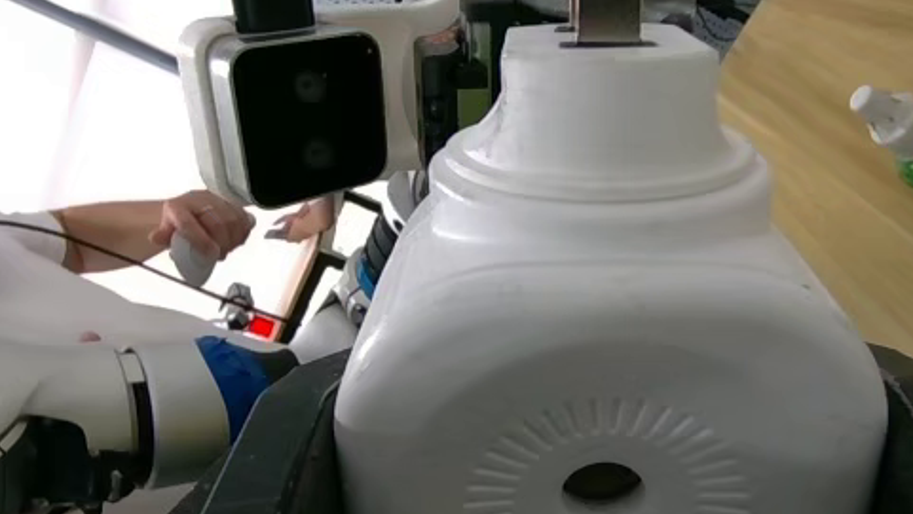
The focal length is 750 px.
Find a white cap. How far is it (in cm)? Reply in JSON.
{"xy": [906, 124], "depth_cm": 37.0}
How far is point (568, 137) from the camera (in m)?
0.07
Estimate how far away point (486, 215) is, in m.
0.07
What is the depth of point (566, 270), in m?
0.07
